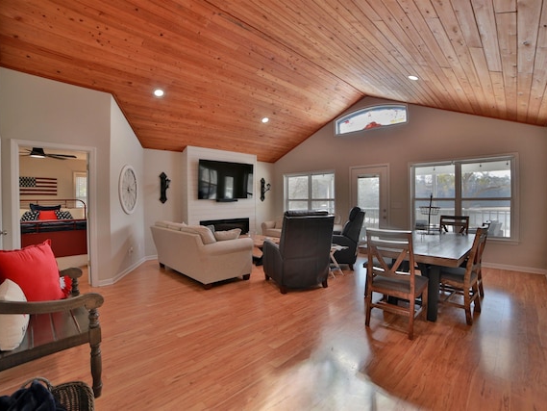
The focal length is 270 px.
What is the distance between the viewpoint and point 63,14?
2.92m

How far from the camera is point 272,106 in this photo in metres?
5.67

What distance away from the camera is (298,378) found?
6.30 ft

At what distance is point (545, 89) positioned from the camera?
2.96 meters

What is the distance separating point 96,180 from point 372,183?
555 cm

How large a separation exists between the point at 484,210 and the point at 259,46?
16.2 ft

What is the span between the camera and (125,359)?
2204 millimetres

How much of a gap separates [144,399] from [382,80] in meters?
5.08

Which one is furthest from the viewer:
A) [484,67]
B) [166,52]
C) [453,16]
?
[166,52]

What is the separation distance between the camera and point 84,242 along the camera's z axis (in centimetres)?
506

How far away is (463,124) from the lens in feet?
16.5

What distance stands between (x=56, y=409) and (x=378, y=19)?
3.57 metres

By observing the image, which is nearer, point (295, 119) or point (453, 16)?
point (453, 16)

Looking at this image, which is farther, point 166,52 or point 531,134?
point 531,134

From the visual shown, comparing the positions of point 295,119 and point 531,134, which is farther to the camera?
point 295,119

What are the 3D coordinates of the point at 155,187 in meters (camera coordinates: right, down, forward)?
(-2.68, -0.42, 6.14)

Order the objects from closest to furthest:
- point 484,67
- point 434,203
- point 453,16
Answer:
1. point 453,16
2. point 484,67
3. point 434,203

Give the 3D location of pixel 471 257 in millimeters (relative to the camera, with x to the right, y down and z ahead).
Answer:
(1974, 516, 2612)

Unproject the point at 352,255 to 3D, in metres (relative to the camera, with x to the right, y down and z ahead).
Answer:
(1.46, 0.92, 4.88)

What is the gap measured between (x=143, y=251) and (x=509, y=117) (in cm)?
742

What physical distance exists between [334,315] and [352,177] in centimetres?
441

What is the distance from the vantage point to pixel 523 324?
2.66 m

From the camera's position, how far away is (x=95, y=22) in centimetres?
308
